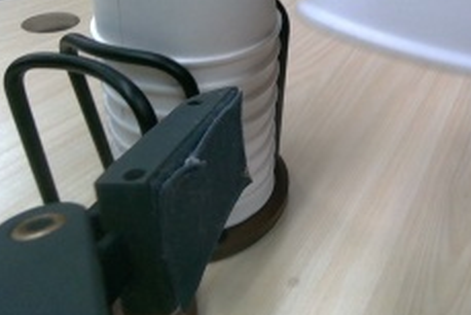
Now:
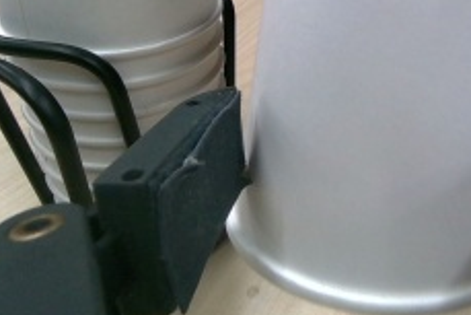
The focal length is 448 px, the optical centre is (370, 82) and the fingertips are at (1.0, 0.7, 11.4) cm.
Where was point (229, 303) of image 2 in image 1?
[272, 291]
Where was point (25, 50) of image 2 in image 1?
[119, 56]
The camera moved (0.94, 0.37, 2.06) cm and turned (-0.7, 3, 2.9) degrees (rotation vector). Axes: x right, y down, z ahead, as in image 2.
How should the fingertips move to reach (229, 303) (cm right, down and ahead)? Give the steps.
Same point in image 1: (272, 291)
Lens distortion: small
With the camera's turn undone = (272, 291) rotated by (0.7, -3, -2.9) degrees = (258, 292)
Shift in x = 258 - 229 = 29 px
Pixels from centre = 258 - 370 = -112 px
Depth = (focal length × move right - pixels from centre × move ahead) / shift = (448 × 0.94 - (-112) × 2.06) / 29 = (421.12 - (-230.72)) / 29 = 651.84 / 29 = 22.5 cm
Right of the camera ≈ -7.2 cm
Down from the camera ≈ 11.2 cm
From the fingertips = (right, down, depth) - fingertips = (-7.2, 11.2, 22.5) - (1.0, 0.7, 11.4) = (-8.2, 10.5, 11.1) cm
Would the fingertips close on that exact spot? no
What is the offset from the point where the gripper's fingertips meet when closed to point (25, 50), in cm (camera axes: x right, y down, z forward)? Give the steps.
Same point in image 1: (119, 56)
Lens distortion: small
With the camera's turn undone = (119, 56) rotated by (0.7, -3, -2.9) degrees = (86, 63)
Shift in x = 86 - 25 = 61 px
Pixels from centre = 86 - 370 = -284 px
Depth = (focal length × move right - pixels from centre × move ahead) / shift = (448 × 0.94 - (-284) × 2.06) / 61 = (421.12 - (-585.04)) / 61 = 1006.16 / 61 = 16.5 cm
Right of the camera = (x - centre x) × depth / focal length = (25 - 370) × 16.5 / 448 = -12.7 cm
Down from the camera = (y - centre y) × depth / focal length = (50 - 82) × 16.5 / 448 = -1.2 cm
From the fingertips = (right, down, depth) - fingertips = (-12.7, -1.2, 16.5) - (1.0, 0.7, 11.4) = (-13.7, -1.9, 5.1) cm
Would the fingertips close on that exact spot? no
